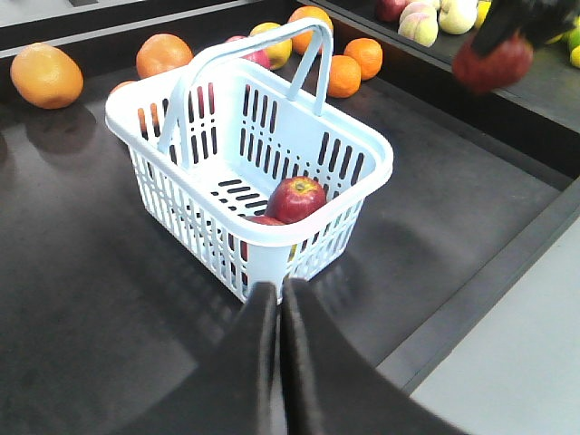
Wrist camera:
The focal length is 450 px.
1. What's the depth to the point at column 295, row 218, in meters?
Approximately 0.481 m.
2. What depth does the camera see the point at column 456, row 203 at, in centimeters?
Around 61.3 cm.
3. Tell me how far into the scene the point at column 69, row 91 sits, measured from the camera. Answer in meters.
Around 0.666 m.
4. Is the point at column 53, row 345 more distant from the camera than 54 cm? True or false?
False.
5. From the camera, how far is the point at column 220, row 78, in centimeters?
54.8 cm or so.
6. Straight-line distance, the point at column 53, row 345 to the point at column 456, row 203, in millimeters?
About 508 mm apart.
